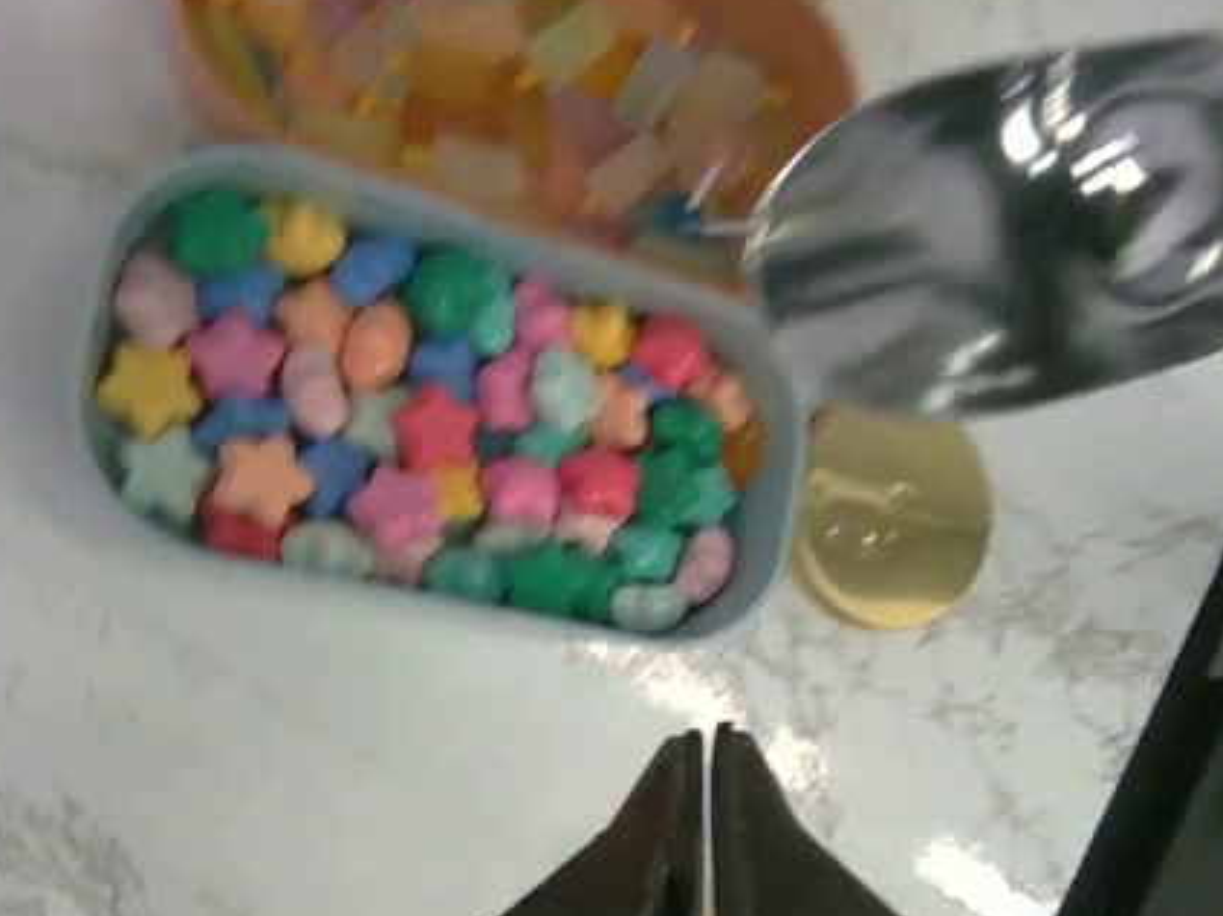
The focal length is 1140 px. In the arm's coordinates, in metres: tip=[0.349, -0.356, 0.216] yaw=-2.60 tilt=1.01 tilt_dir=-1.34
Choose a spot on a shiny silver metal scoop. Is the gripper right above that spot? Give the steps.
Shiny silver metal scoop: pixel (1019, 232)
Going straight down, the gripper lands at: (413, 712)
Gap right in the image ≈ 0.082 m
Gap up in the image ≈ 0.095 m
Image right, in the arm's axes = (cos(yaw), sin(yaw)) = (cos(-2.60), sin(-2.60)) = (-0.857, -0.516)
Image up, in the arm's axes = (-sin(yaw), cos(yaw)) = (0.516, -0.857)
Move = gap right * image right + gap up * image up = 0.082 * (-0.857, -0.516) + 0.095 * (0.516, -0.857) = (-0.021, -0.124) m
New position = tip + move = (0.349, -0.356) + (-0.021, -0.124) = (0.328, -0.480) m
Length of the move = sqrt((-0.021)^2 + (-0.124)^2) = 0.126 m
Lined up (within 0.02 m)? 0.126 >= 0.02, so no
